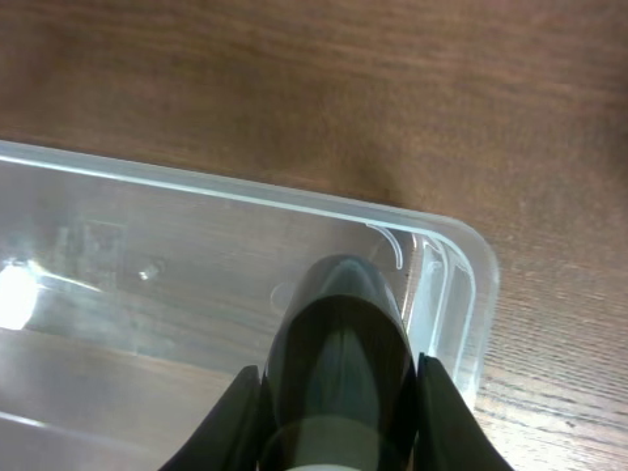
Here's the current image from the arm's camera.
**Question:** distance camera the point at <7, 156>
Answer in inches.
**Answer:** about 9.9 inches

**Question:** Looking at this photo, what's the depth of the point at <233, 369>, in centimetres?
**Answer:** about 25.3 centimetres

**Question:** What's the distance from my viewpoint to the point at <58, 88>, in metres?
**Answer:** about 0.240 metres

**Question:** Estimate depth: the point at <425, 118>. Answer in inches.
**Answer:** about 8.6 inches

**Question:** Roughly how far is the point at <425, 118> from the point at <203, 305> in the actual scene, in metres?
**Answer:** about 0.162 metres

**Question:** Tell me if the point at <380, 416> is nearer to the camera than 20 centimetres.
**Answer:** yep

